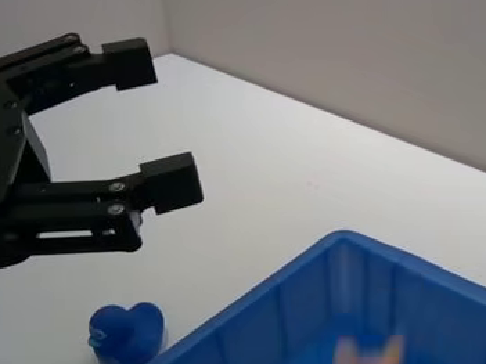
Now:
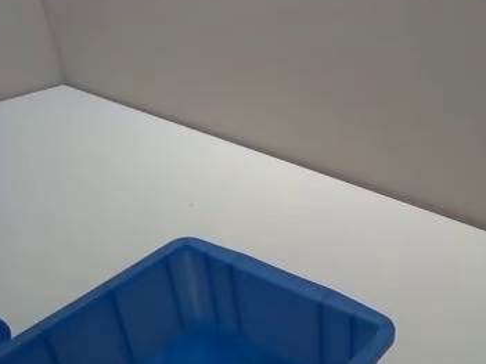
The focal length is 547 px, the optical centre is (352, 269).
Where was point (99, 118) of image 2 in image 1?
[211, 89]
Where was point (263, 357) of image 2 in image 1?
[417, 359]
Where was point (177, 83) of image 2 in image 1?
[294, 56]
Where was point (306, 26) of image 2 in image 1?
[449, 1]
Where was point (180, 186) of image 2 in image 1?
[302, 165]
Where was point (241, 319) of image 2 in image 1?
[396, 317]
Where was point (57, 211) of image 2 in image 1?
hidden
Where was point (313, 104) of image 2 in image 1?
[445, 84]
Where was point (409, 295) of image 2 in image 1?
out of view
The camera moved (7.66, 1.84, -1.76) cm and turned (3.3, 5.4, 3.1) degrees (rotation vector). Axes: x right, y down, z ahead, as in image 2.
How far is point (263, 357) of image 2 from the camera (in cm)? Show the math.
Same point in image 1: (417, 359)
Lens distortion: small
Without the rotation = (417, 359) rotated by (-3.3, -5.4, -3.1) degrees = (371, 389)
Shift in x = 371 - 263 = 108 px
Pixels from centre = 371 - 352 = 19 px
Depth = (focal length * move right - pixels from centre * move ahead) / shift = (547 * 7.66 - 19 * (-1.76)) / 108 = (4190.02 - (-33.44)) / 108 = 4223.46 / 108 = 39.1 cm
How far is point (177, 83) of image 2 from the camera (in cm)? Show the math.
Same point in image 1: (294, 56)
Lens distortion: small
Without the rotation = (294, 56) rotated by (-3.3, -5.4, -3.1) degrees = (232, 93)
Shift in x = 232 - 177 = 55 px
Pixels from centre = 232 - 352 = -120 px
Depth = (focal length * move right - pixels from centre * move ahead) / shift = (547 * 7.66 - (-120) * (-1.76)) / 55 = (4190.02 - 211.2) / 55 = 3978.82 / 55 = 72.3 cm
